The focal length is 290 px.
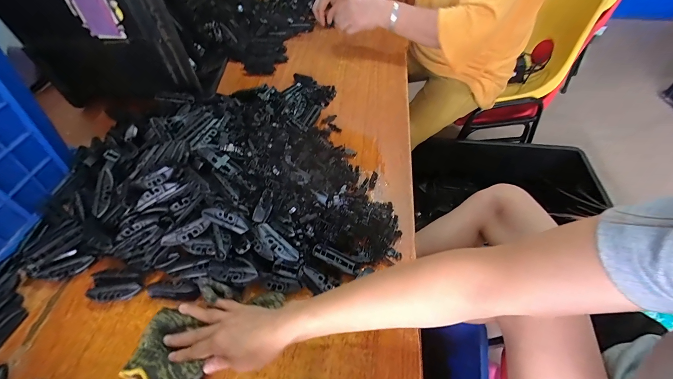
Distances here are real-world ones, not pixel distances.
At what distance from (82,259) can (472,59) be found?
0.97 m

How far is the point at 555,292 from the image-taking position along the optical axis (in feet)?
0.72

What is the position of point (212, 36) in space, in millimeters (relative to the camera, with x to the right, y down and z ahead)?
(-325, -402, 757)

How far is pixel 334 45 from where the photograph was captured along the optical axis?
793mm

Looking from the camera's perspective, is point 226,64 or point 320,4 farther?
point 320,4

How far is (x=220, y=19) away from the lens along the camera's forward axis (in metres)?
0.78

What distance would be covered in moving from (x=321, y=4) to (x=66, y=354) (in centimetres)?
95.9

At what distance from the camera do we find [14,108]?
41.6cm

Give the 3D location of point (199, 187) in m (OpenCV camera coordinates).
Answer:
(-0.198, -0.003, 0.418)

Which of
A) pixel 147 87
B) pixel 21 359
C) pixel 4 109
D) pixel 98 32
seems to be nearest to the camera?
pixel 21 359

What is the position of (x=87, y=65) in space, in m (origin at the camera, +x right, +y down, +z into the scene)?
(-0.509, -0.253, 0.592)

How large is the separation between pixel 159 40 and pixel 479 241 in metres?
0.71

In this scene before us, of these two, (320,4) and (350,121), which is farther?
(320,4)

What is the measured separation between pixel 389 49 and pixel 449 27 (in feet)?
0.55

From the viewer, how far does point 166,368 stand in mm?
332

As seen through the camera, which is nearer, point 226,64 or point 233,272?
point 233,272

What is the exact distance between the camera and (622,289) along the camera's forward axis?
7.31 inches

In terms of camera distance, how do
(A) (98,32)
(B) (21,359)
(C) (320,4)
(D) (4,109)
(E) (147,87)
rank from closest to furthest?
1. (B) (21,359)
2. (D) (4,109)
3. (A) (98,32)
4. (E) (147,87)
5. (C) (320,4)

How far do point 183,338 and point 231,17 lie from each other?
2.652 feet

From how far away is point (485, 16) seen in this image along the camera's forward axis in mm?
681

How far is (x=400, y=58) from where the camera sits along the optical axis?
80.9 cm

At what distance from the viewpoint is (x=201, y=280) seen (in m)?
0.39

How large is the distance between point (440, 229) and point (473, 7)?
0.51 metres
